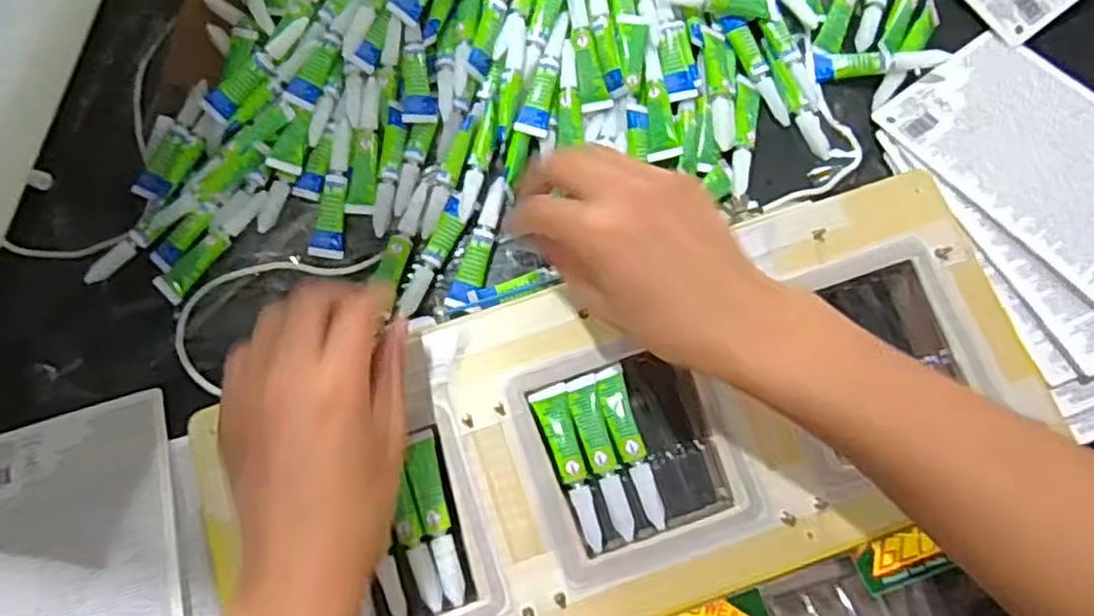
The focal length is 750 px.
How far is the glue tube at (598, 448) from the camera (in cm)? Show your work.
Edge pixels: (580, 377), (624, 542)
Actual span ≈ 8.7 cm
Span in pixels = √((624 - 580)² + (542 - 377)²) = 171 px
Depth = focal length × actual span / span in pixels = 750 × 8.7 / 171 = 38.2 cm
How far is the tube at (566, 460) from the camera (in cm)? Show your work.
Edge pixels: (544, 388), (590, 555)
Actual span ≈ 8.9 cm
Span in pixels = √((590 - 544)² + (555 - 388)²) = 173 px
Depth = focal length × actual span / span in pixels = 750 × 8.9 / 173 = 38.6 cm
